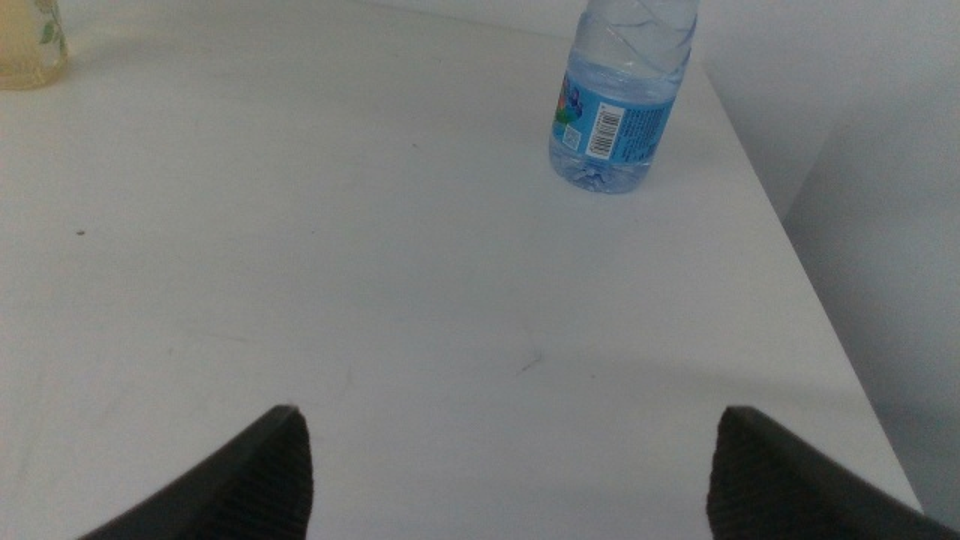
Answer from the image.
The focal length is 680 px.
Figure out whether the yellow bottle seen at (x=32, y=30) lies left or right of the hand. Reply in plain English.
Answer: Left.
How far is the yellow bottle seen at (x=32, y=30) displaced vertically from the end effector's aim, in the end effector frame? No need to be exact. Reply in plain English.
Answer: 7 cm up.
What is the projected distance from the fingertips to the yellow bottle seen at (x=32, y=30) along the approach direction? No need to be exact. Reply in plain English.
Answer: About 31 cm along the axis.
